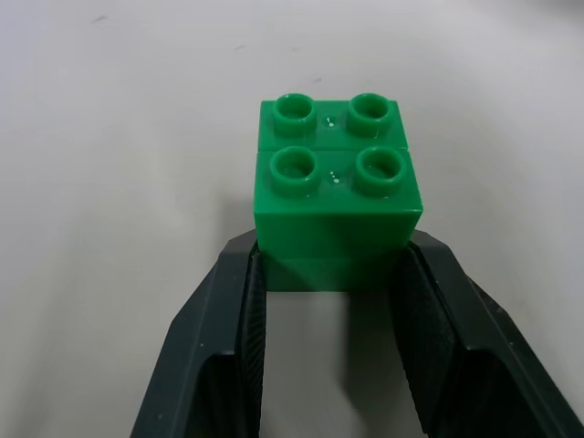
### i need the depth for the green cube at (336, 186)
[cm]
7.5 cm.

### I'm wondering how far pixel (261, 401) is from the green cube at (336, 186). [cm]
5.0 cm.

### How far back from the lens is pixel (36, 424)? [cm]
7.9 cm.

### How far away from the viewer does pixel (67, 401) sit? [cm]
8.1 cm.

### what's the real distance pixel (288, 387) to pixel (73, 325)
[cm]
5.8 cm.

### 3.6 cm: is pixel (397, 121) farther than that from the camera? Return a boolean.
True

### Is distance camera to pixel (26, 393) smaller than 5 cm? Return a boolean.
False

### what is distance between pixel (397, 121) and pixel (67, 401)
[cm]
10.1 cm.

